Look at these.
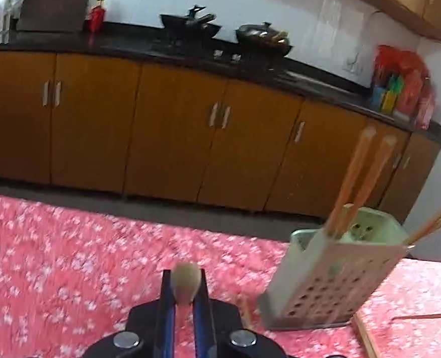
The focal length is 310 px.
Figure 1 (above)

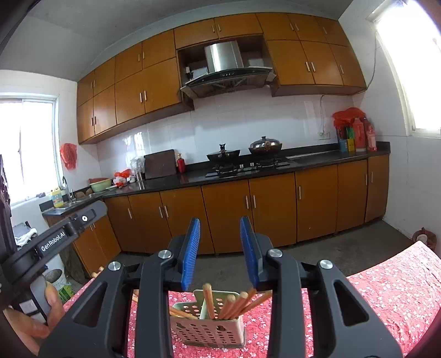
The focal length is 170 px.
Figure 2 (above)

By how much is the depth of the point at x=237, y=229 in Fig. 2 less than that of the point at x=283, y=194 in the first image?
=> 28 centimetres
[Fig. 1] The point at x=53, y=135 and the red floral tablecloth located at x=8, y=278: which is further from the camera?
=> the point at x=53, y=135
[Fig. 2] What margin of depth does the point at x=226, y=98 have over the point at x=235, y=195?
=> roughly 40 centimetres
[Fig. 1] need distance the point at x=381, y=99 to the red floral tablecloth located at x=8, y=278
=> roughly 225 centimetres
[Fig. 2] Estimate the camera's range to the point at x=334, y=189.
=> roughly 123 centimetres
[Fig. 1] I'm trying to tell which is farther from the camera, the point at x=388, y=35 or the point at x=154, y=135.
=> the point at x=388, y=35
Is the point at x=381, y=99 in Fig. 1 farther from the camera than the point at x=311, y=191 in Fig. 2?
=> yes
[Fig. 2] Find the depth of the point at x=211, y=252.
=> roughly 150 centimetres
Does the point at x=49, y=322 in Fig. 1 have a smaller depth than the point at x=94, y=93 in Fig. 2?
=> yes
